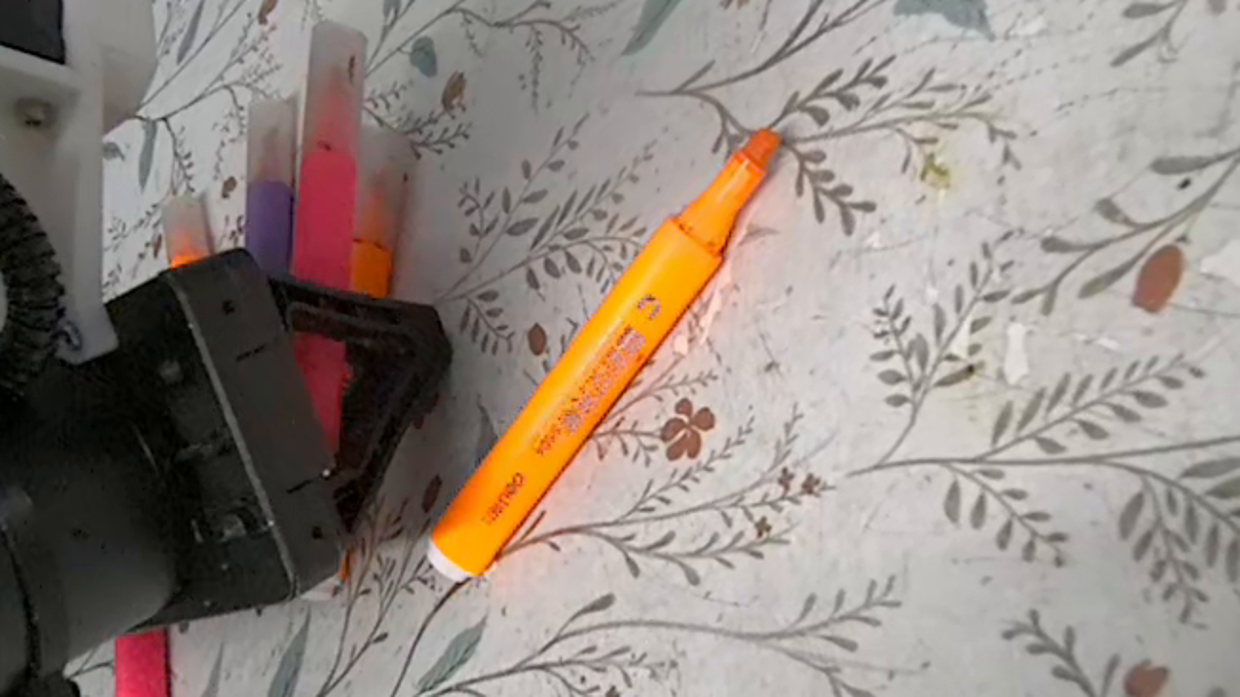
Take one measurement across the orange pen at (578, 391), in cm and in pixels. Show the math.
Real size ≈ 12.0 cm
Endpoints: (443, 568), (775, 136)
Size in the image = √((775 − 443)² + (568 − 136)²) = 545 px
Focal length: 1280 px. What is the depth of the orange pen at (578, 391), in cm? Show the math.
Depth = focal length × real size / size in the image = 1280 × 12.0 / 545 = 28.2 cm
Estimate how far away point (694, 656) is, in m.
0.256
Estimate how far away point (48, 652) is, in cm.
24.2
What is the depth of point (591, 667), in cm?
27.6
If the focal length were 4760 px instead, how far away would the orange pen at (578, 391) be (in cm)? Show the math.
Depth = focal length × real size / size in the image = 4760 × 12.0 / 545 = 104.8 cm
